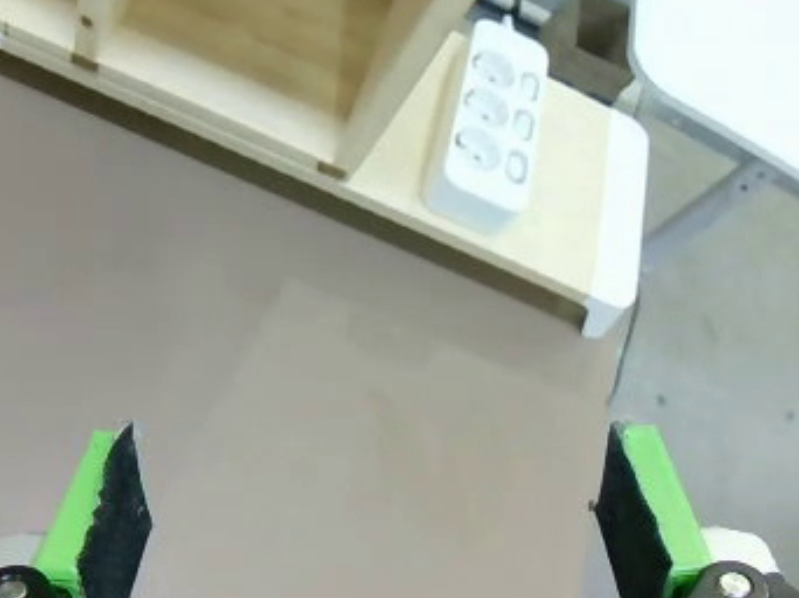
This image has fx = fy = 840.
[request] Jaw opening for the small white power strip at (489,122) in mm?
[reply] 73mm.
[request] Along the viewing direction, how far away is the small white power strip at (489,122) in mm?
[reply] 626mm.
